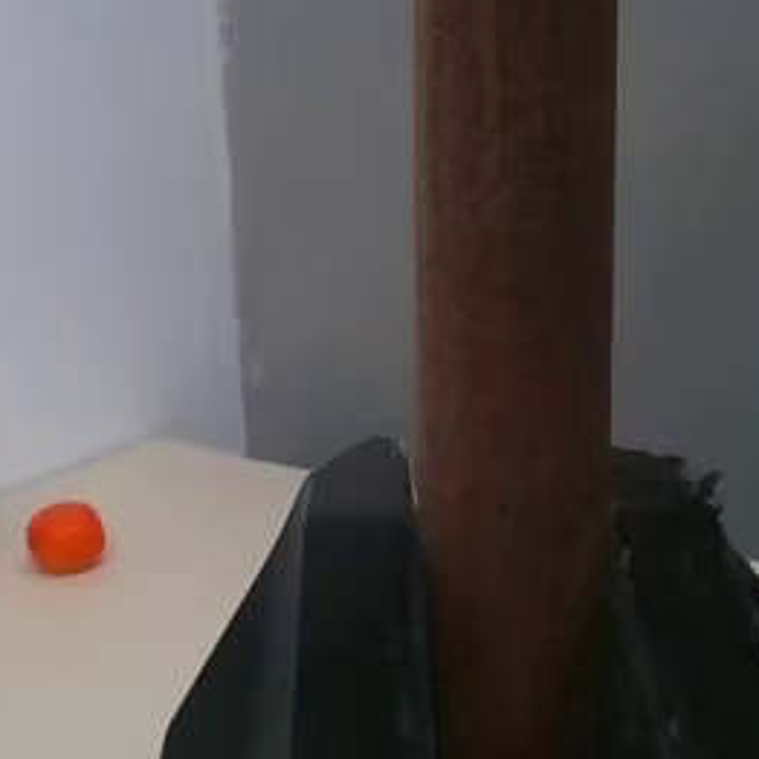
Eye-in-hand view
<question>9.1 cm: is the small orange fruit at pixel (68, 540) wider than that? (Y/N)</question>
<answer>N</answer>
